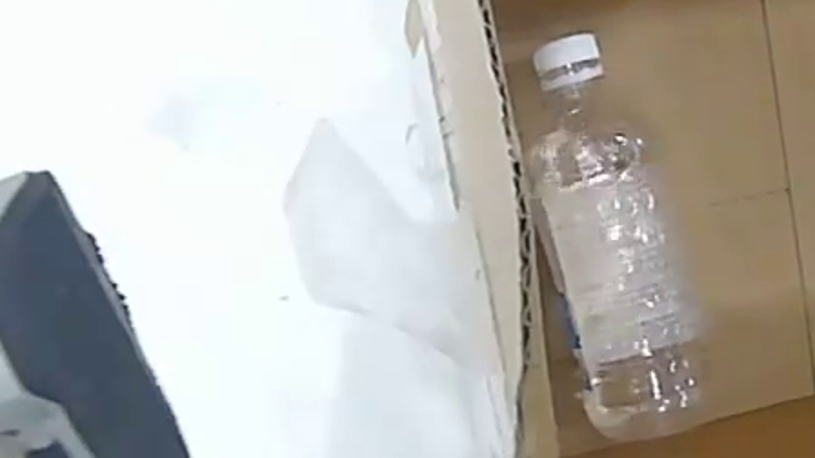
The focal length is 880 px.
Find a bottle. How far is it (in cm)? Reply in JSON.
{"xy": [604, 213], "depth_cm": 38.7}
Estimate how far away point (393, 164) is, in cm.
42.2
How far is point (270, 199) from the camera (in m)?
0.411
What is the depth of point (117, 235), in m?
0.397
